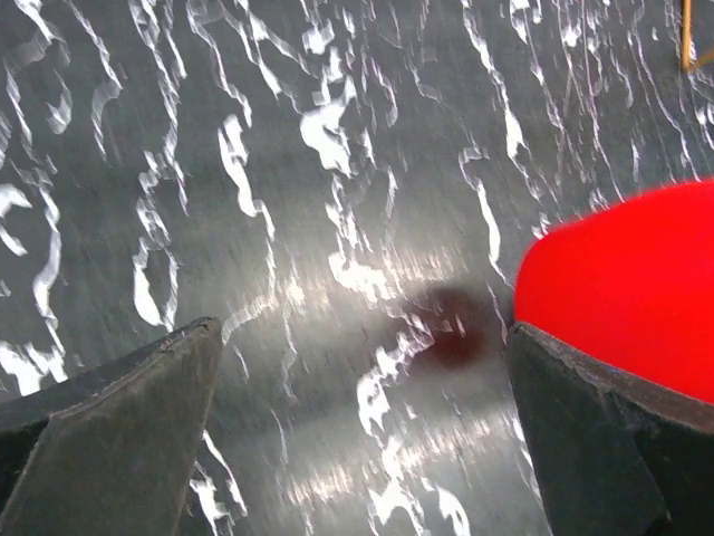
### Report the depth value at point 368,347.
About 10.3 inches from the camera.

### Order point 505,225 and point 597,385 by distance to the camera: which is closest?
Point 597,385 is closer.

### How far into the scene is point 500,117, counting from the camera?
It's about 12.0 inches away.

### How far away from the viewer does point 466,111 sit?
Estimated at 11.8 inches.

